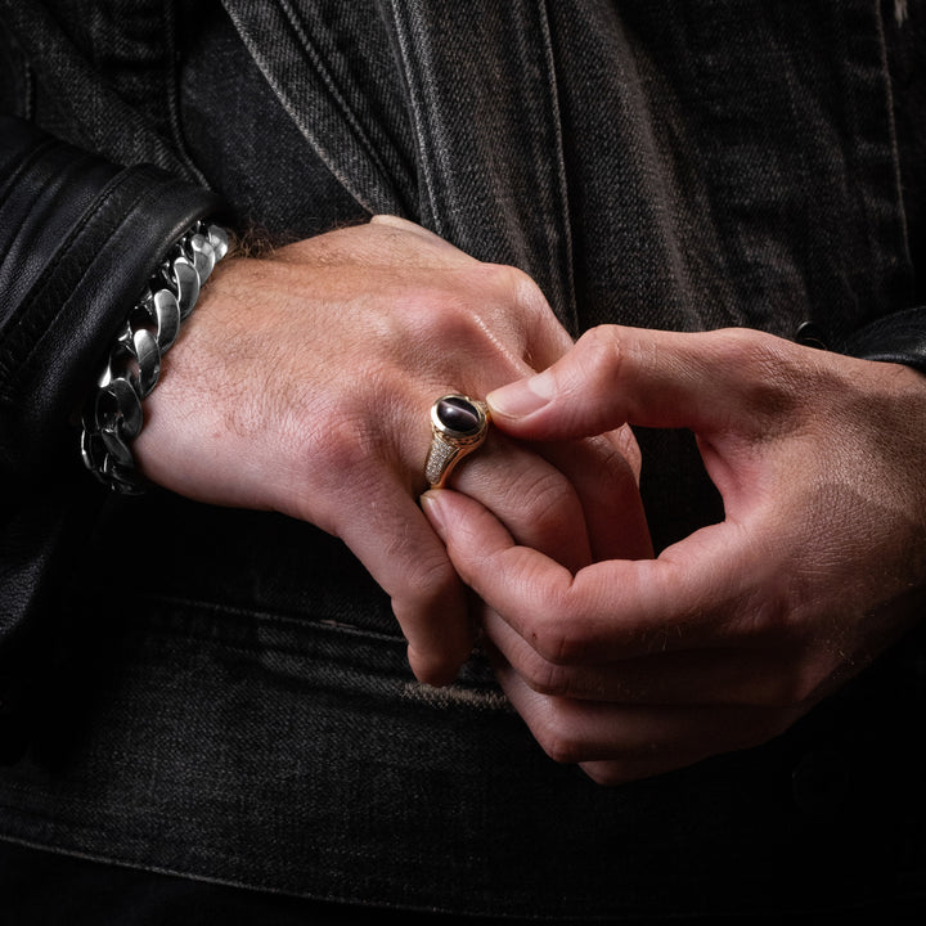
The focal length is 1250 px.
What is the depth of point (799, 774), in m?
0.37
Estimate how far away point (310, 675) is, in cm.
35.5
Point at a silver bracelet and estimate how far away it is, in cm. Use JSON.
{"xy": [143, 356], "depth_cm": 30.4}
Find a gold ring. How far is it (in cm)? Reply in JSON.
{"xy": [454, 435], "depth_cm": 28.5}
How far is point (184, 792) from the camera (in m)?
0.35
